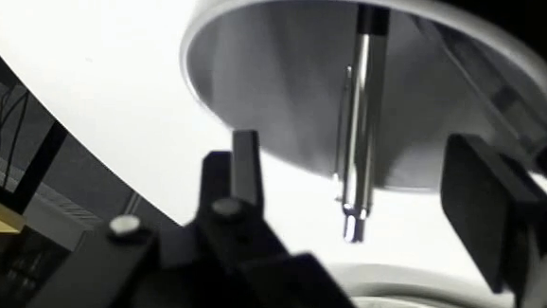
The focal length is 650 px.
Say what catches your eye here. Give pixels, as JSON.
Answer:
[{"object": "silver pen", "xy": [362, 120]}]

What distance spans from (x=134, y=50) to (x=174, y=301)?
29.7 cm

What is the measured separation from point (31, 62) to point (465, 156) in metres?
0.379

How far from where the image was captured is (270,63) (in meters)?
0.181

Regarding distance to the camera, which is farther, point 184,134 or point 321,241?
point 321,241

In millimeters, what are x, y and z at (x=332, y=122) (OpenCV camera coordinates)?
(17, -9, 189)

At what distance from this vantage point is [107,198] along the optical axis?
10.978ft

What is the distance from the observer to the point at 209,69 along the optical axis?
0.165 m

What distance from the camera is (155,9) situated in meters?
0.340

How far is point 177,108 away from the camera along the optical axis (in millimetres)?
438

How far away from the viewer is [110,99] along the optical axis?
1.522 ft

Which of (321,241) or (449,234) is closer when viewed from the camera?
(449,234)

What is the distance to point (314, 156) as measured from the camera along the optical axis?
18.8cm

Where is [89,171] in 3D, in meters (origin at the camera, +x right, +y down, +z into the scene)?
(-0.893, 0.081, 3.102)

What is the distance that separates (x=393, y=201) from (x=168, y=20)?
0.653ft

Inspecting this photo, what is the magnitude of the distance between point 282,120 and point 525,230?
0.079 meters

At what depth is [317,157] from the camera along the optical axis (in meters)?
0.188
